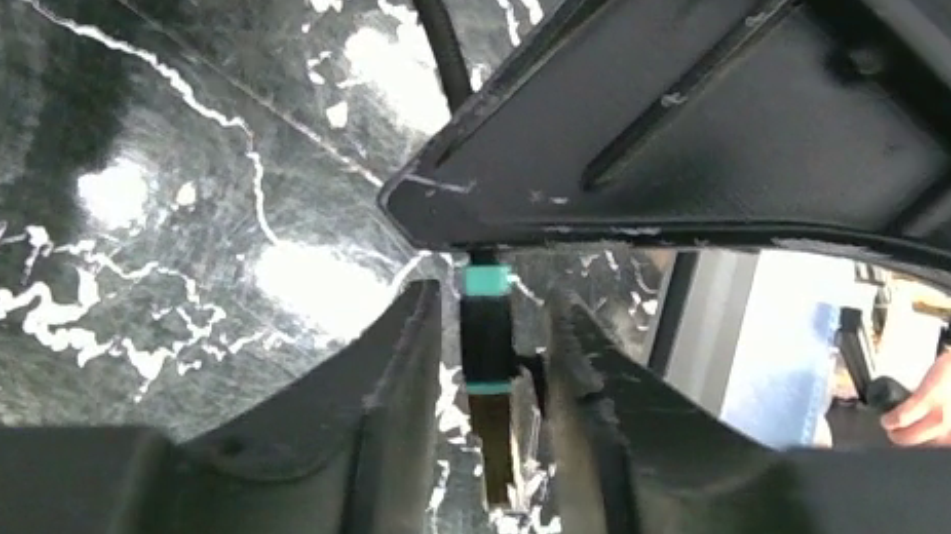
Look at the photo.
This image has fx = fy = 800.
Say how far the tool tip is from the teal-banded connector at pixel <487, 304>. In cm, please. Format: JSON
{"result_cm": 1.0}
